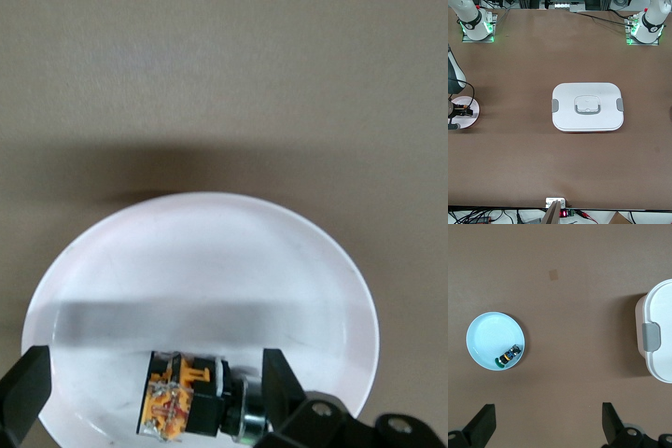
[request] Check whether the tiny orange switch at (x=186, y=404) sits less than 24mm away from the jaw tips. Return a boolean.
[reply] False
